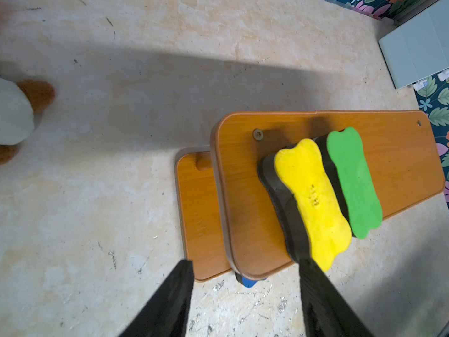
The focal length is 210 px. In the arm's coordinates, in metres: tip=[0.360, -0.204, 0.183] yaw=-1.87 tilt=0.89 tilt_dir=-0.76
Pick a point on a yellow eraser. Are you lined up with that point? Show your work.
Yellow eraser: at (312, 200)
Spot straight below the gripper: (225, 258)
Gap right in the picture ~ 0.045 m
Gap up in the picture ~ 0.030 m
Picture right, in the arm's axes = (cos(yaw), sin(yaw)) = (cos(-1.87), sin(-1.87)) = (-0.295, -0.956)
Picture up, in the arm's axes = (-sin(yaw), cos(yaw)) = (0.956, -0.295)
Move = gap right * picture right + gap up * picture up = 0.045 * (-0.295, -0.956) + 0.030 * (0.956, -0.295) = (0.015, -0.052) m
Target = tip + move = (0.360, -0.204) + (0.015, -0.052) = (0.375, -0.256) m
Distance to move = sqrt(0.015**2 + (-0.052)**2) = 0.054 m
Lined up (within 0.02 m)? 0.054 >= 0.02, so no
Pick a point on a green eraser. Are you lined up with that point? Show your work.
Green eraser: at (354, 182)
Spot straight below the gripper: (225, 258)
Gap right in the picture ~ 0.088 m
Gap up in the picture ~ 0.044 m
Picture right, in the arm's axes = (cos(yaw), sin(yaw)) = (cos(-1.87), sin(-1.87)) = (-0.295, -0.956)
Picture up, in the arm's axes = (-sin(yaw), cos(yaw)) = (0.956, -0.295)
Move = gap right * picture right + gap up * picture up = 0.088 * (-0.295, -0.956) + 0.044 * (0.956, -0.295) = (0.016, -0.097) m
Target = tip + move = (0.360, -0.204) + (0.016, -0.097) = (0.376, -0.301) m
Distance to move = sqrt(0.016**2 + (-0.097)**2) = 0.098 m
Lined up (within 0.02 m)? 0.098 >= 0.02, so no
